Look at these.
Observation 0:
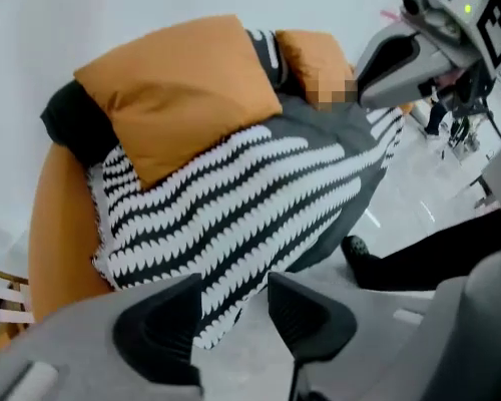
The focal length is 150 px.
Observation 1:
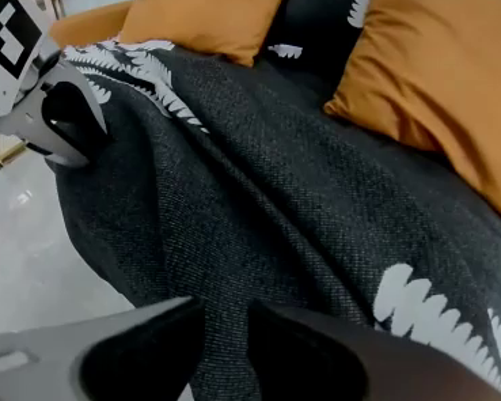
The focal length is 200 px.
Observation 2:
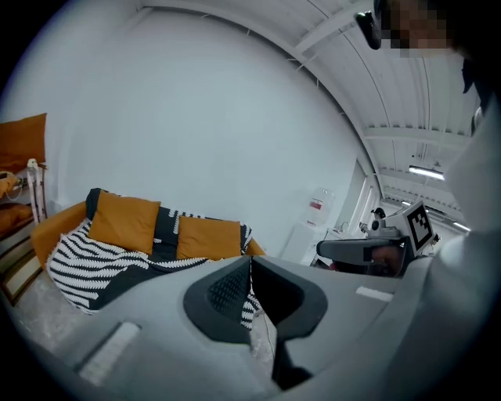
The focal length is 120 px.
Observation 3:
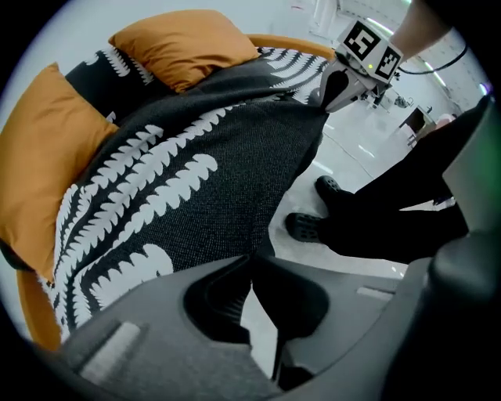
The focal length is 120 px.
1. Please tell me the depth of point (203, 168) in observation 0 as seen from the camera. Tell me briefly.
37.0 centimeters or so.
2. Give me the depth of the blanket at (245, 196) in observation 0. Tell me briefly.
33.7 centimeters from the camera.
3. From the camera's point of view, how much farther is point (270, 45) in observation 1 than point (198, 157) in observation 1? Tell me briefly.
Roughly 30.3 centimeters.
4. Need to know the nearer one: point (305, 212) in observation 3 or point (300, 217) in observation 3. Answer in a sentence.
Point (300, 217) in observation 3 is the nearer one.
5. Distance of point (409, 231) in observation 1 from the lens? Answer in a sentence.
Its depth is about 13.8 centimeters.
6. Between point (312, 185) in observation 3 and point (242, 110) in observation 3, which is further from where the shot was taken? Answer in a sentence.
Point (312, 185) in observation 3 sits farther back.
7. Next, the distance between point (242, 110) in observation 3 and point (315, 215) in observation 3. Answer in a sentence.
The distance is about 56.4 centimeters.
